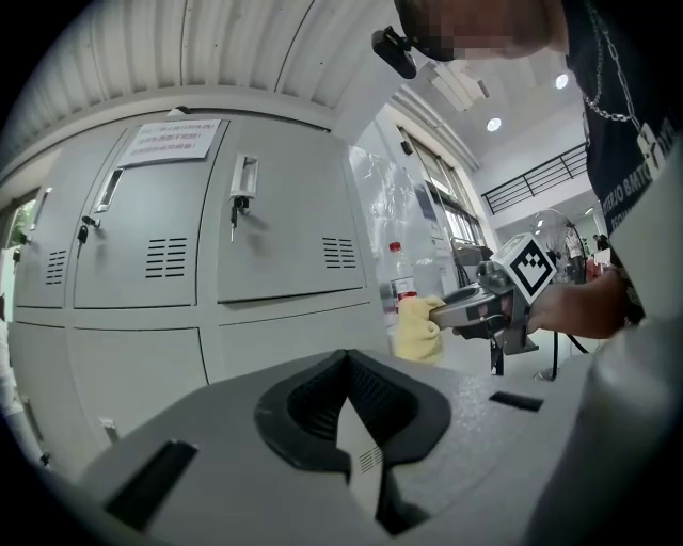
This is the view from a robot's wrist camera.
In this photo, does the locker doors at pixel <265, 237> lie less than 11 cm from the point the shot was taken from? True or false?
False.

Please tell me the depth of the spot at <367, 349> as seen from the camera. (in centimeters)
29.2 cm.

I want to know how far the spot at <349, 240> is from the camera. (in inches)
13.0 in.

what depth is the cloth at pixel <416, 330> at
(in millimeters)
199 mm.

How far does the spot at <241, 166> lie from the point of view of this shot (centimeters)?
23.7 cm.

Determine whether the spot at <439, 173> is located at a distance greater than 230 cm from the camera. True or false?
True.

